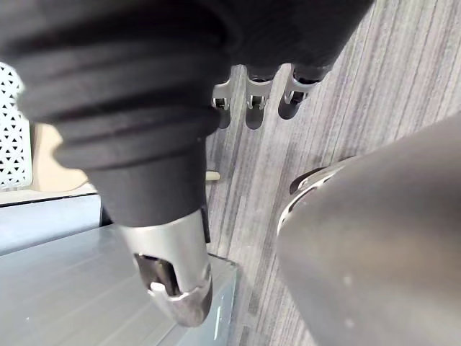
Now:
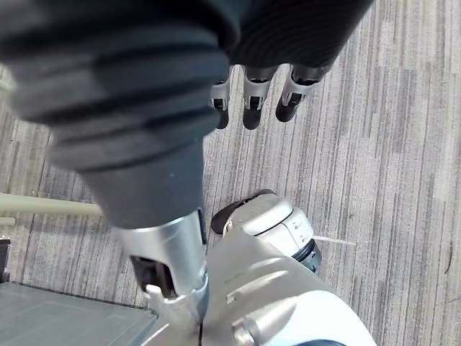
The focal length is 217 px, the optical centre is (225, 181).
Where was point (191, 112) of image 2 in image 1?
on the gripper
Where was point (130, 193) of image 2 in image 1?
on the gripper
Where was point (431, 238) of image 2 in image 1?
out of view
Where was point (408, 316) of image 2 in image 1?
out of view
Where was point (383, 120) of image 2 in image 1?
out of view
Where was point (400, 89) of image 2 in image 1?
out of view
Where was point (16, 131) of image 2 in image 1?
hidden
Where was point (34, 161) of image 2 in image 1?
hidden
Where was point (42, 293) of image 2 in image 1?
hidden
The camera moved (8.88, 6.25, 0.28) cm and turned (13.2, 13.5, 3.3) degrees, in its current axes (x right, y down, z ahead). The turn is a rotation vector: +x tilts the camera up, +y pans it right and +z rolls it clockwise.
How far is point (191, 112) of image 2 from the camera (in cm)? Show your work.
In image 1: it moves with the camera, so can't triangulate
Depth by eye ~ 5.0 cm
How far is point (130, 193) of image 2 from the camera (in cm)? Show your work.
In image 1: it moves with the camera, so can't triangulate
Depth by eye ~ 5.2 cm
